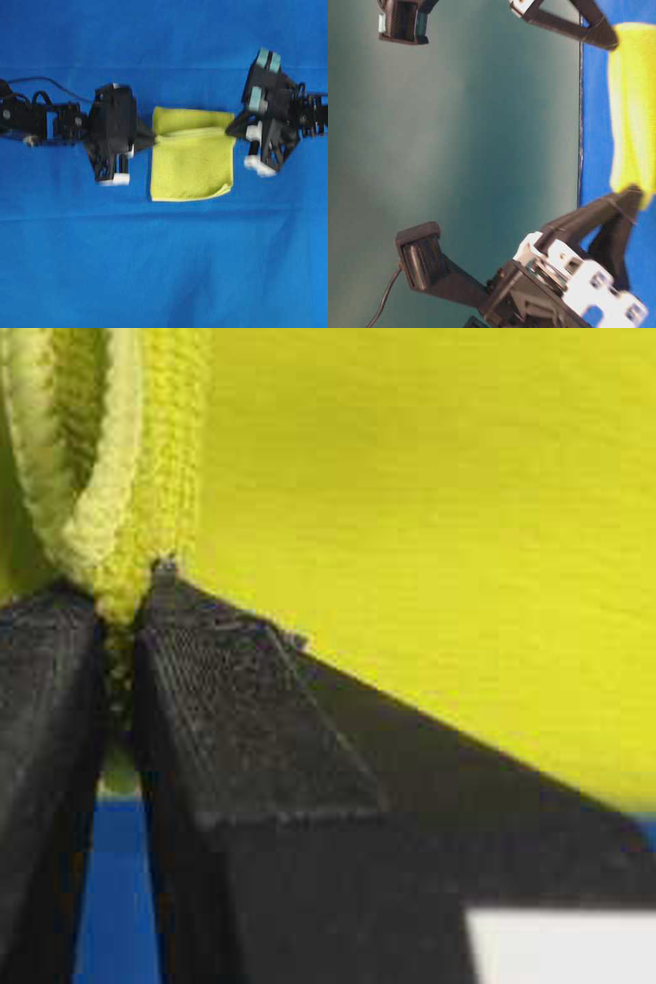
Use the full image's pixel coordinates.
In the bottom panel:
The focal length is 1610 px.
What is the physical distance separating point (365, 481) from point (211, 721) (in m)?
0.094

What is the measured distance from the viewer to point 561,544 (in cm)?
19.2

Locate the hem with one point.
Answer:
(120, 341)

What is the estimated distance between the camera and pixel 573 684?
19.0cm

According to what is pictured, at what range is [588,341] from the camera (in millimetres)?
201

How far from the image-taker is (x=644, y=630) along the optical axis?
190 mm

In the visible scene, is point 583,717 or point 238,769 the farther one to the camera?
point 583,717

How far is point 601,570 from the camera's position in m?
0.192

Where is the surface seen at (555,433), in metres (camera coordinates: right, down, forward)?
(0.027, -0.027, 0.196)

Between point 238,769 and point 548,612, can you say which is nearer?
point 238,769

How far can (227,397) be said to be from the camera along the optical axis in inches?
7.54

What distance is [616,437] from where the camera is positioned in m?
0.198

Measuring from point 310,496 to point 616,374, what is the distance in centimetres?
4.1

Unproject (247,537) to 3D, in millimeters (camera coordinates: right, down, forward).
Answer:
(-9, -14, 190)

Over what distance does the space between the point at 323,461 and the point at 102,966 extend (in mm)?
65

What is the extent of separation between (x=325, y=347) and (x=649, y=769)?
0.062m

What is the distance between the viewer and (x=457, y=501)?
19.1 centimetres
